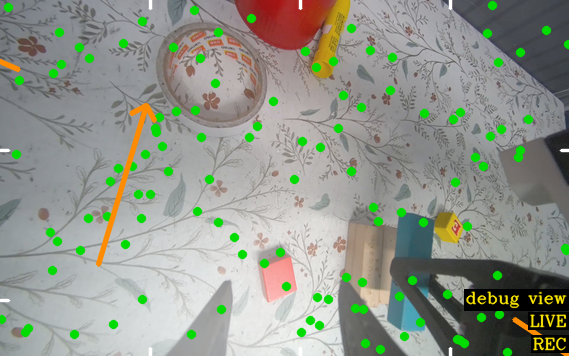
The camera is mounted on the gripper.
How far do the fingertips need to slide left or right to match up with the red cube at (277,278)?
0.5 cm left
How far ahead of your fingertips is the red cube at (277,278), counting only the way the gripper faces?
approx. 6.5 cm
